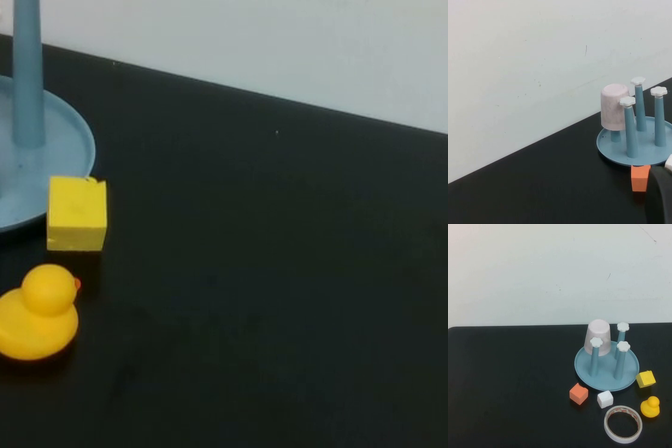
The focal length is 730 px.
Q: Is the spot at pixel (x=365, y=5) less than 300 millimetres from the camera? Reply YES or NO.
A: NO
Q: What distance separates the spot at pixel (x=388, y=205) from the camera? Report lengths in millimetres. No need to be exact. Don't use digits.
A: four hundred sixty-four millimetres
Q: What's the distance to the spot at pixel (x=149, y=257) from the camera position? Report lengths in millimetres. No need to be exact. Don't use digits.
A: three hundred eighty-seven millimetres
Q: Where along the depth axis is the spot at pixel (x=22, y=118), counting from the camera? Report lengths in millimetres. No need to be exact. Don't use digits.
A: four hundred fourteen millimetres
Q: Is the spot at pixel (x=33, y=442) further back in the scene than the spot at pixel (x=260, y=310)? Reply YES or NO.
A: NO
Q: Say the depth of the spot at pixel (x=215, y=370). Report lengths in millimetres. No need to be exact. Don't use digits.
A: three hundred forty-three millimetres
